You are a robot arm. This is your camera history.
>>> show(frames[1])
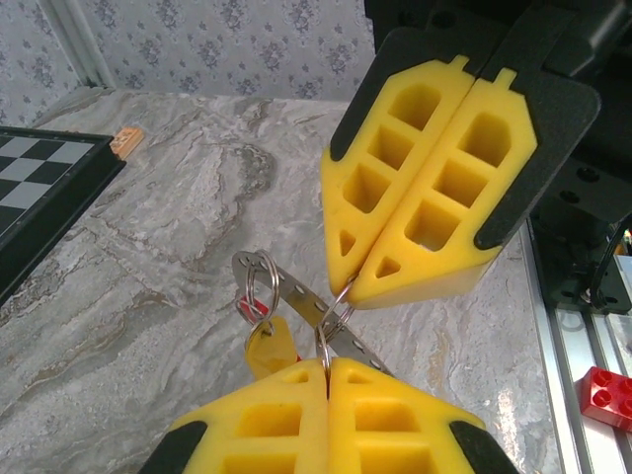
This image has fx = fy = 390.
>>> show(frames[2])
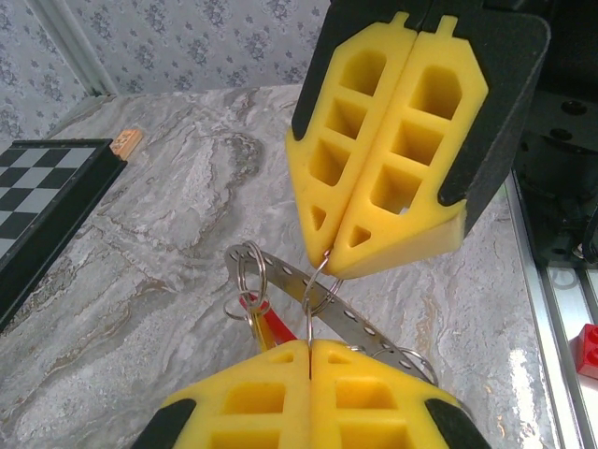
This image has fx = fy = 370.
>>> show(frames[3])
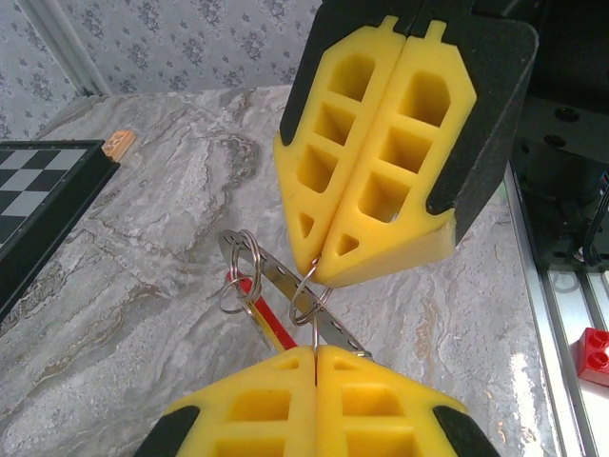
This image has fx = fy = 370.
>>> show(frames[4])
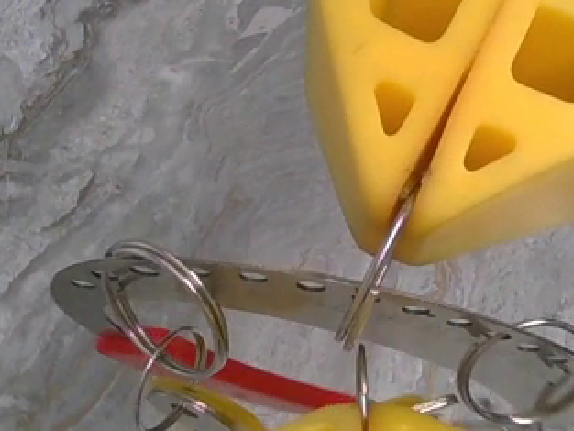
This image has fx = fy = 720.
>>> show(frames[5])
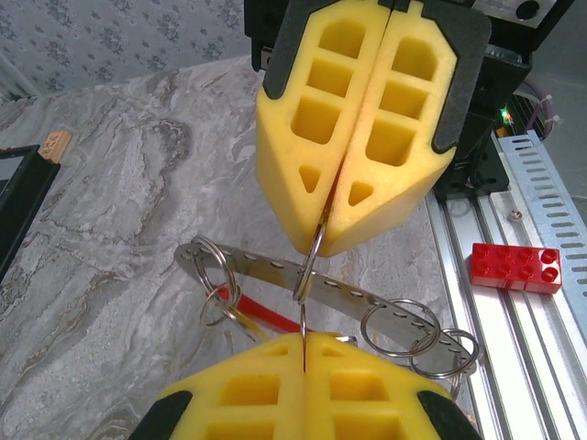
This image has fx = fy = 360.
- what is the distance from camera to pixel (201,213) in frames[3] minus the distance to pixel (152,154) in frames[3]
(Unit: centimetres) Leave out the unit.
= -9.6
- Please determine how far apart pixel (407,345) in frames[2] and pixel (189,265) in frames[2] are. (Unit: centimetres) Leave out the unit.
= 23.2
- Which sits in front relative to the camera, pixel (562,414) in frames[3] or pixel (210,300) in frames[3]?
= pixel (562,414) in frames[3]
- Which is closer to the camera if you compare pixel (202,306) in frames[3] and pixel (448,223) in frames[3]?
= pixel (448,223) in frames[3]
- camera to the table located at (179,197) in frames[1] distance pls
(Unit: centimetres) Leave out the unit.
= 47.1
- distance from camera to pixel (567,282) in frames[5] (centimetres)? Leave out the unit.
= 29.6
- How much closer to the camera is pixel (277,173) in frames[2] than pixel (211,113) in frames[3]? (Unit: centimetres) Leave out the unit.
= 11.9
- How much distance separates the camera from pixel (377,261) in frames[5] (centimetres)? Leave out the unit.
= 34.2
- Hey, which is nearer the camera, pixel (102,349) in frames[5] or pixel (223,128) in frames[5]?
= pixel (102,349) in frames[5]
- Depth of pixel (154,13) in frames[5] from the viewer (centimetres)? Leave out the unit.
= 62.1
